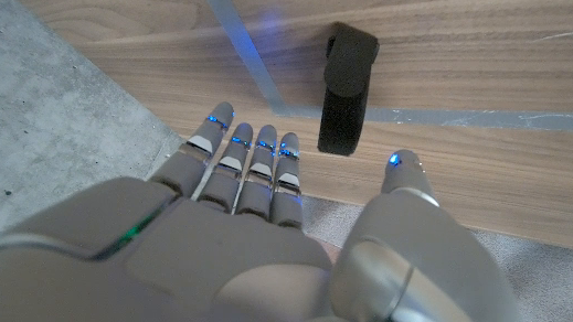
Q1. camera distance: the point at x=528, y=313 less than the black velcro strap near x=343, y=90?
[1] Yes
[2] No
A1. 2

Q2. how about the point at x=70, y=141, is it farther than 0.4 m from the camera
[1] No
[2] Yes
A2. 1

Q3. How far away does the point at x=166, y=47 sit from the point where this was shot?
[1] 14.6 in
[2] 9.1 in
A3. 2

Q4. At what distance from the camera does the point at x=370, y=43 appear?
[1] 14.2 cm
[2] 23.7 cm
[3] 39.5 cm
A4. 1

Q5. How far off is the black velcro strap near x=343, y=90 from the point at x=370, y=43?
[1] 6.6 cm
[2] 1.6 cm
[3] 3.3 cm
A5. 3

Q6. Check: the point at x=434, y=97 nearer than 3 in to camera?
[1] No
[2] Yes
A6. 1

